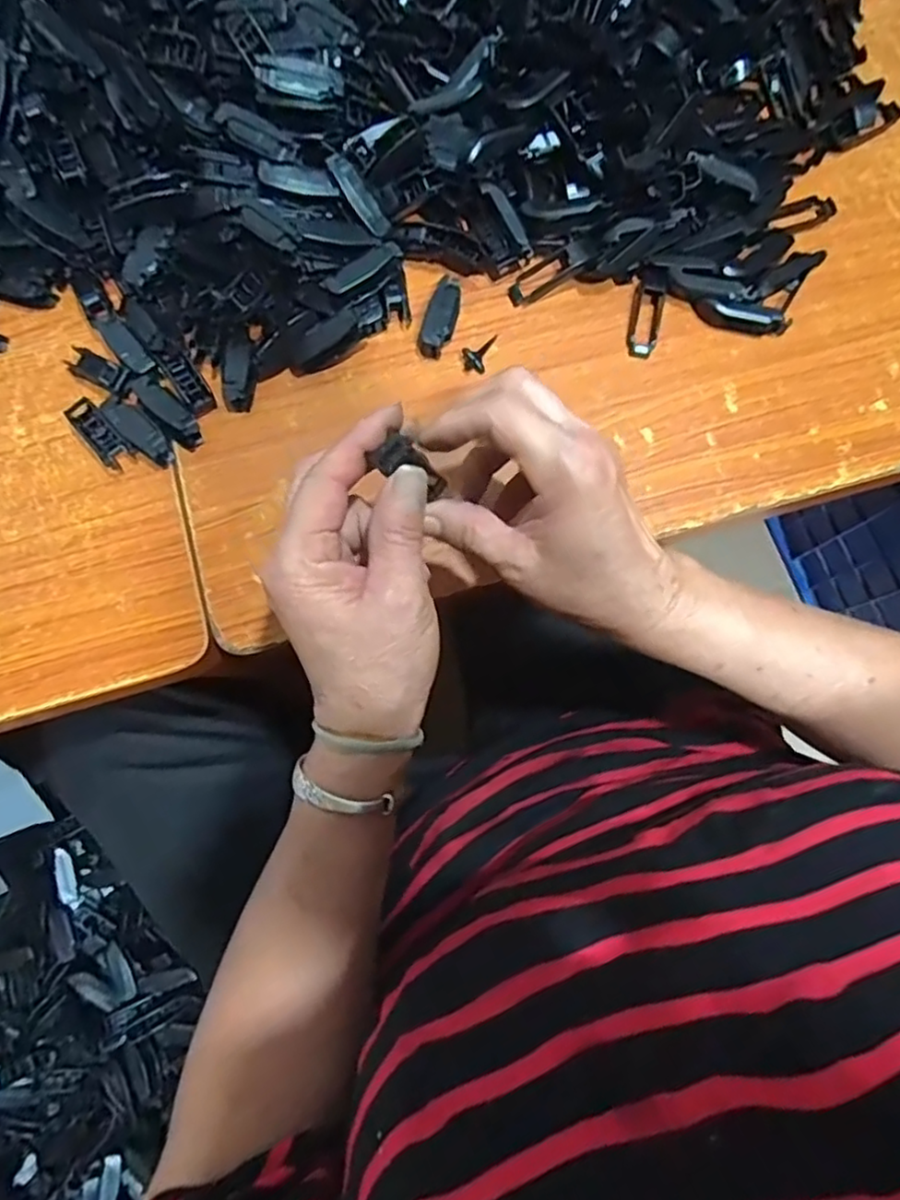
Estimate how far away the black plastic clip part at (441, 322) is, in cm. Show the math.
Edge pixels: (453, 278), (427, 358)
Real size ≈ 5.3 cm
Apparent size = sqrt((453 - 427)^2 + (358 - 278)^2) = 84 px
Focal length ≈ 650 px
Depth = focal length * real size / apparent size = 650 * 5.3 / 84 = 41.0 cm
